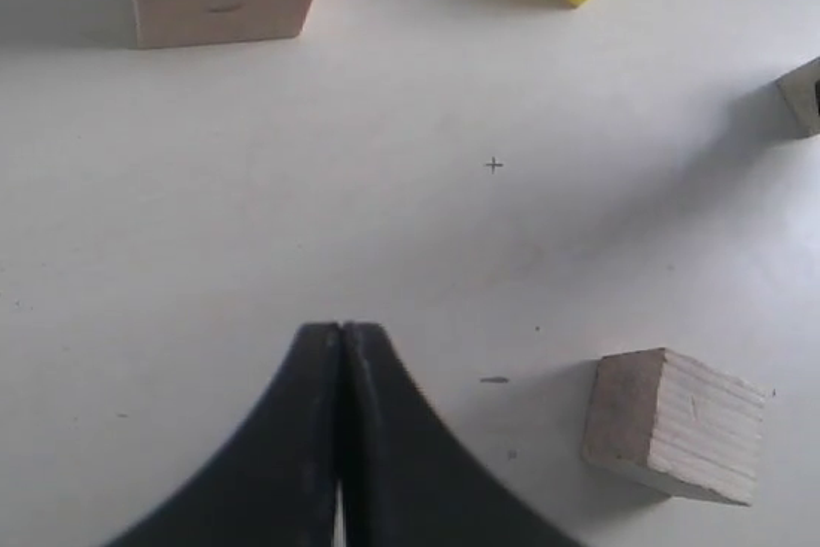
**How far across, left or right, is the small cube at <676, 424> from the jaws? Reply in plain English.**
About 5.3 inches to the right.

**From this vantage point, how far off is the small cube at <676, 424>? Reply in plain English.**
11.8 inches, roughly.

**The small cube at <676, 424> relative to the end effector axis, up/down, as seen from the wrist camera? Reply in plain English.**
Nudge it 4.9 inches down.

